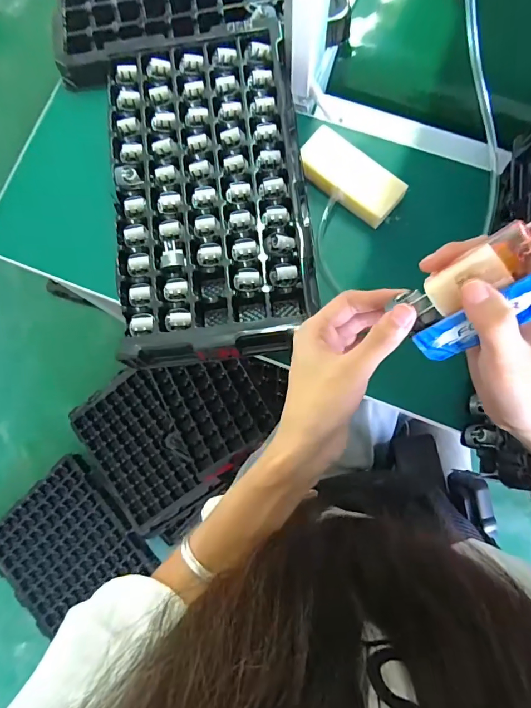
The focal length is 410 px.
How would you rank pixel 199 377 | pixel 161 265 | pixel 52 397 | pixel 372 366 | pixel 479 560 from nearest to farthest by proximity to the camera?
pixel 372 366 < pixel 479 560 < pixel 161 265 < pixel 199 377 < pixel 52 397

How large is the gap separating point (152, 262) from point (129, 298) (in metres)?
0.043

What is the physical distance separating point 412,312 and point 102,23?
544 mm

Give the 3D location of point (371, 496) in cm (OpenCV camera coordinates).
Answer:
(13.2, 17.7, 50.4)

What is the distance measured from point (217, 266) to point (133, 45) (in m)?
0.282

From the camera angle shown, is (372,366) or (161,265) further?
(161,265)

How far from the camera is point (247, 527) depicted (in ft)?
0.938

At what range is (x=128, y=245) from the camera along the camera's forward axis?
42.5 cm

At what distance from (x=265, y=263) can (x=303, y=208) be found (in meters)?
0.081

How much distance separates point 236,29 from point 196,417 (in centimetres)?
66.6

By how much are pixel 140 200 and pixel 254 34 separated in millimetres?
222

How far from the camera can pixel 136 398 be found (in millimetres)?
1037

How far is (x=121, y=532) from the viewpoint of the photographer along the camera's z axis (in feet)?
3.452

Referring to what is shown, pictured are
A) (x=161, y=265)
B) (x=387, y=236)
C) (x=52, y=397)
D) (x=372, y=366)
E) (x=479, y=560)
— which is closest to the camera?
(x=372, y=366)

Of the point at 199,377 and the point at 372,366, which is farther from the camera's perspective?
the point at 199,377

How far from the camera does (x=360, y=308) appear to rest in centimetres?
28.2

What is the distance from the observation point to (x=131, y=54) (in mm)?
456

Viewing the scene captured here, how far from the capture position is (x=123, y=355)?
0.391 metres

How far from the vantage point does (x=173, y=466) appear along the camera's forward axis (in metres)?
1.043

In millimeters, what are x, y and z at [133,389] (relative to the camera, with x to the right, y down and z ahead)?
(-336, 92, 1036)

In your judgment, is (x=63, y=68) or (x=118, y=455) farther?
(x=118, y=455)

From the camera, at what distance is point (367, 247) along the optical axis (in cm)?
46.8

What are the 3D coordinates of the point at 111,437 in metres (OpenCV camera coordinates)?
(-0.401, 0.217, 1.058)
